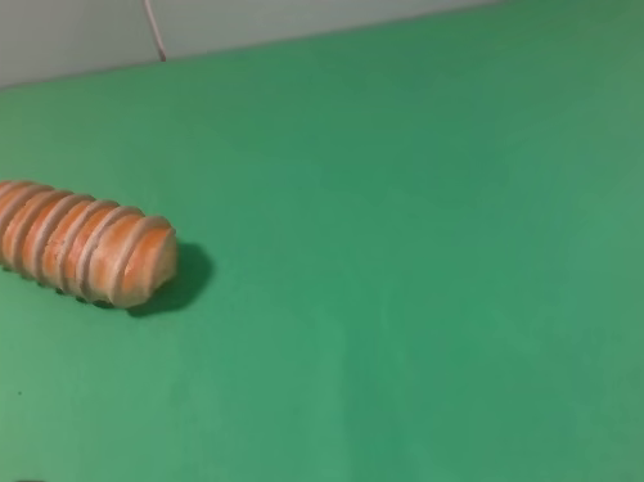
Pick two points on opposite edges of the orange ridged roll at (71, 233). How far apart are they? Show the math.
Real span ≈ 6.0 cm
Endpoints: (56, 287), (83, 194)
Apparent span = √((83 − 56)² + (287 − 194)²) = 97 px
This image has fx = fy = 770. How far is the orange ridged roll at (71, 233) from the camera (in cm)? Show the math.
Depth = focal length × real span / apparent span = 770 × 6.0 / 97 = 47.6 cm
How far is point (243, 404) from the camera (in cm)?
41.2
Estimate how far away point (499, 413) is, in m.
0.39
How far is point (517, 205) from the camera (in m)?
0.49
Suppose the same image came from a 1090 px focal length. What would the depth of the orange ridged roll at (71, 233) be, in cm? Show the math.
Depth = focal length × real span / apparent span = 1090 × 6.0 / 97 = 67.4 cm
